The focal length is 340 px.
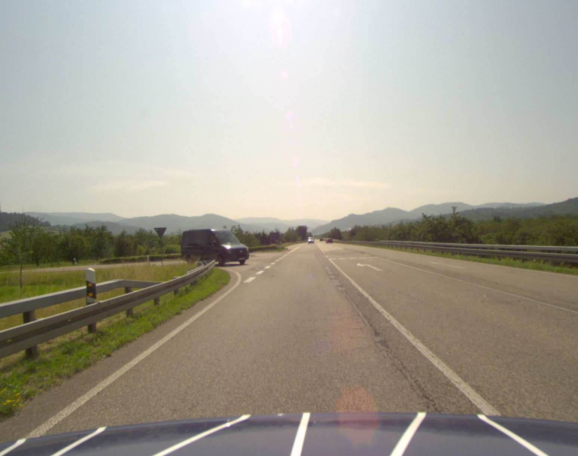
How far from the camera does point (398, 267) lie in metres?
16.7

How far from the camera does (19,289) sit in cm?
2126

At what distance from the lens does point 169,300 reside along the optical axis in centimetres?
995

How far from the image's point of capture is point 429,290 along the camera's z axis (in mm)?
9413

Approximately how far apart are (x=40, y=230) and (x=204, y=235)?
45.4 metres

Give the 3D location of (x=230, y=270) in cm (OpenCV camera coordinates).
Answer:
(-332, 244, 1975)

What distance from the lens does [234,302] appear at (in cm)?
935

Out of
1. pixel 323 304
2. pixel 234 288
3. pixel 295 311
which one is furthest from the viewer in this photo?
pixel 234 288

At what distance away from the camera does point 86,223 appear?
7398 centimetres

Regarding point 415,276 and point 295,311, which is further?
point 415,276

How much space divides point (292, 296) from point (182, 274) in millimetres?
10525

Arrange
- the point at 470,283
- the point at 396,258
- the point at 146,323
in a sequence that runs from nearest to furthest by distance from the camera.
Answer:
the point at 146,323 < the point at 470,283 < the point at 396,258

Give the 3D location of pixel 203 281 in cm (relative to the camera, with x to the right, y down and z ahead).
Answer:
(-334, 212, 1362)

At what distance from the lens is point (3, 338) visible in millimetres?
6644

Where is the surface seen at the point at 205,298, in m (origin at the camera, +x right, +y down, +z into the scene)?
(-2.36, 2.02, 9.82)

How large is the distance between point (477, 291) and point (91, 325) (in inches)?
354

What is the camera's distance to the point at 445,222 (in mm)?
39410

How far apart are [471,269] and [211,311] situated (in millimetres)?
11717

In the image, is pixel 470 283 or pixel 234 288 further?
pixel 234 288

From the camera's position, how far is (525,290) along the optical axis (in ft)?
29.4

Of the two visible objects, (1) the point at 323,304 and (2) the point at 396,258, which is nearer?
(1) the point at 323,304

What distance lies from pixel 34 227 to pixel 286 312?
210 feet

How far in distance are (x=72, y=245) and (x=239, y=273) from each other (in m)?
41.5
